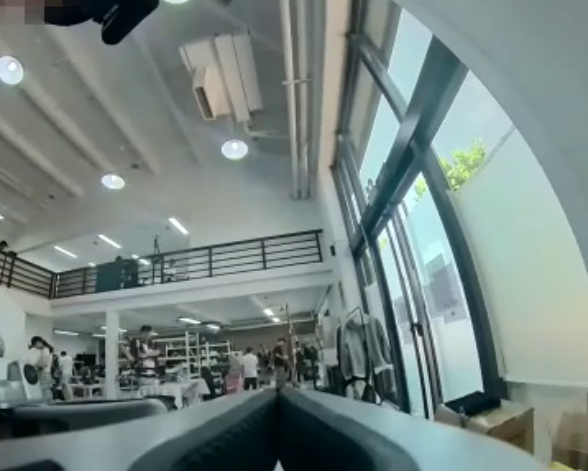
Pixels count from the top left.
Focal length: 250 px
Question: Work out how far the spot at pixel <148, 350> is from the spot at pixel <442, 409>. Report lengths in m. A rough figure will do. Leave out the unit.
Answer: 3.9

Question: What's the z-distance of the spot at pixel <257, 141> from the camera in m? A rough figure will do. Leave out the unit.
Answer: 5.4

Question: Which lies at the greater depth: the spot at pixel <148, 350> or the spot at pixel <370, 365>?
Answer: spot at pixel <148, 350>

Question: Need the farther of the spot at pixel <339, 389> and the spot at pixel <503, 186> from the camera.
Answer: spot at pixel <339, 389>

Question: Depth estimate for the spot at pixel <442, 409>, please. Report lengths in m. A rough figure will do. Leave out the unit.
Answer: 1.0

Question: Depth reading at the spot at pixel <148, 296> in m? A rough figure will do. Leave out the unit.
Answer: 5.0

